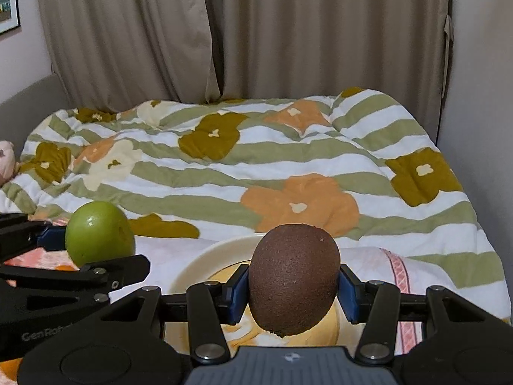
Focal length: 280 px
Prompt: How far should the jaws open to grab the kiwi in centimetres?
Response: 4.1 cm

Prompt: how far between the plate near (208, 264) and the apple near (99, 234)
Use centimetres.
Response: 17.5 cm

